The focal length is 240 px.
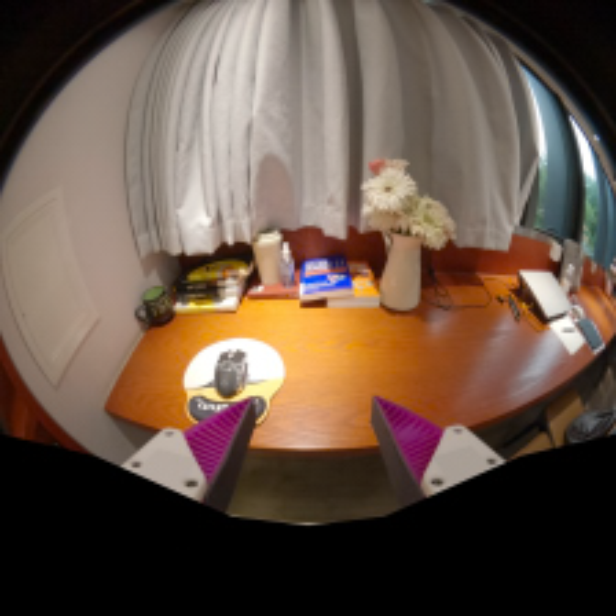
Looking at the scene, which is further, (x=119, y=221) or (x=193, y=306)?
(x=193, y=306)

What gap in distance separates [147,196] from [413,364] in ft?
2.743

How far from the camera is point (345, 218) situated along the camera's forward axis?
57.1cm

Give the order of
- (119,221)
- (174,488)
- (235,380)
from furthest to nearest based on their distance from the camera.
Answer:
(119,221)
(235,380)
(174,488)

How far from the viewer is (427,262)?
0.779 m

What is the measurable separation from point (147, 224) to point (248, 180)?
34.6 centimetres

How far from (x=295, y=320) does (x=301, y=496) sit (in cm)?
80.8

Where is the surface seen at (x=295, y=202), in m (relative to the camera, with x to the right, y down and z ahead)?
(-0.037, -0.302, 0.645)

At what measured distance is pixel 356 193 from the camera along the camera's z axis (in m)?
0.593

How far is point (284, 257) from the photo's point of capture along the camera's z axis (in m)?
0.663

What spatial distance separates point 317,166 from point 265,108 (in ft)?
0.798

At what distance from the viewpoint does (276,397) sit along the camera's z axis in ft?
1.462

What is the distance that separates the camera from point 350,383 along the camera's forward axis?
0.464m

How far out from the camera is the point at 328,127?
456mm

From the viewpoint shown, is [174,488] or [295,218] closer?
[174,488]

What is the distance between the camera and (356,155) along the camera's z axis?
543 mm

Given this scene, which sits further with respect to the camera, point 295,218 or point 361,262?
point 361,262

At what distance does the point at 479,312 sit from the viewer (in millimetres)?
616

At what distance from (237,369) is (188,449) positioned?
1.294ft

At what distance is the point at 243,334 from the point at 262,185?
386mm

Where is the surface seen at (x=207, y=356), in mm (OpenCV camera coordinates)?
(-242, 117, 534)

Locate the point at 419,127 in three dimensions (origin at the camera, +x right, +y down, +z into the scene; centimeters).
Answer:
(34.4, -55.7, 52.3)

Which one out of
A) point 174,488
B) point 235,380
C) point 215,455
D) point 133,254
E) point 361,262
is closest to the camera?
point 174,488
